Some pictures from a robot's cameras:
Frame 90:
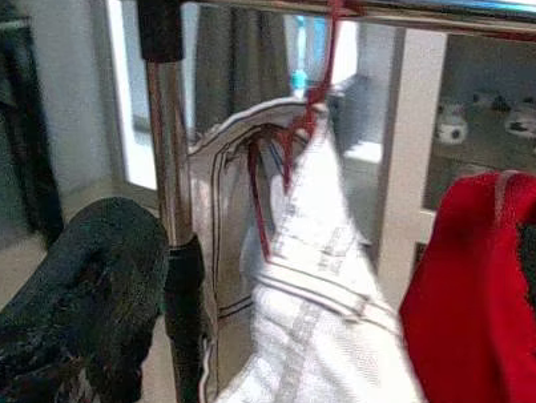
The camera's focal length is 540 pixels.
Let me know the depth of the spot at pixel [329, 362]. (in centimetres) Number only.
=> 18.2
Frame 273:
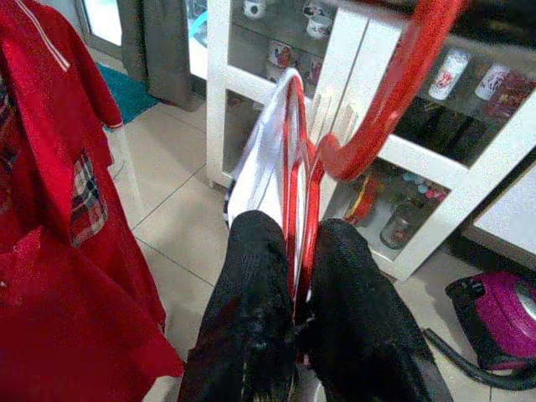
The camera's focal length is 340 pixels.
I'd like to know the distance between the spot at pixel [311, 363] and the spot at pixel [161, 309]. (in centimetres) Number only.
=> 66.2
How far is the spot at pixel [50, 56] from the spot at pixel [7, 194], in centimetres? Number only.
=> 12.0
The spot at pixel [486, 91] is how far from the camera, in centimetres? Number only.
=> 68.7
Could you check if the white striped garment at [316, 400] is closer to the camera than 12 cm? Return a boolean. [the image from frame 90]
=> False
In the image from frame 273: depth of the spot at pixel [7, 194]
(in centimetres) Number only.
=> 27.8
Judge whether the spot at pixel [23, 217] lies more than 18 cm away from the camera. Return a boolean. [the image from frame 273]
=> True
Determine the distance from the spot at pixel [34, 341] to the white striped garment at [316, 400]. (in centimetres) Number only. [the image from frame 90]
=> 13.8
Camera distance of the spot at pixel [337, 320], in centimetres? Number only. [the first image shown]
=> 18.2
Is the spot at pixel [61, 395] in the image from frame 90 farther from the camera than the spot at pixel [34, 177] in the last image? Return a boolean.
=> False
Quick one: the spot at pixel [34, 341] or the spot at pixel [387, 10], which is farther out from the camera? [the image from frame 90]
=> spot at pixel [387, 10]
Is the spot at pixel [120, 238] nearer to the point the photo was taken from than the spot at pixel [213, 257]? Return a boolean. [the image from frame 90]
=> True
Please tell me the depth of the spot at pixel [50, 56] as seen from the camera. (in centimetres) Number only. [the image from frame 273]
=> 28.1
